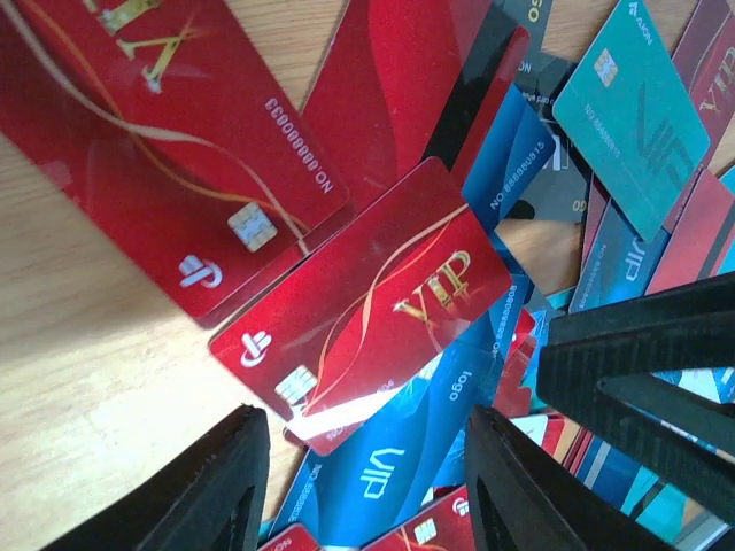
[request] If the blue card at column 519, row 144 and the red VIP card at column 340, row 335 are sorted by x with reverse=True, which ends up last, the red VIP card at column 340, row 335 or the blue card at column 519, row 144?
a) the blue card
b) the red VIP card
[reply] b
[request] Turn this photo upside down. Is the blue card at column 519, row 144 then to the left or right of the gripper?
a) right
b) left
[reply] b
